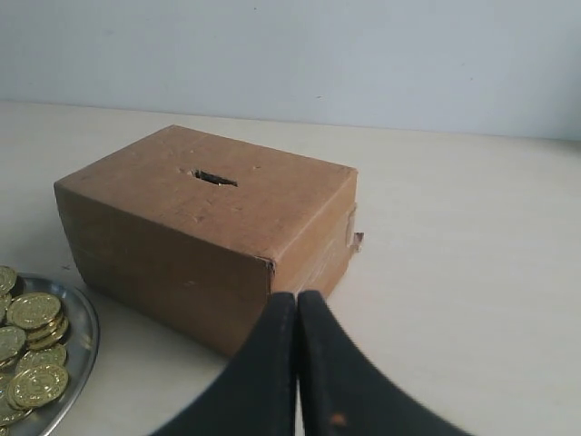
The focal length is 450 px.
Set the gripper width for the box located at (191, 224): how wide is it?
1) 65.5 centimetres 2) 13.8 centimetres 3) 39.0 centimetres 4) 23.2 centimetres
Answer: 4
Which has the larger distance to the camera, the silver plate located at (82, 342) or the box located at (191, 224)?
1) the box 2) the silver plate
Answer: 2
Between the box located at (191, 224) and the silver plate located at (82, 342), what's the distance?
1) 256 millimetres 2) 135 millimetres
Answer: 2
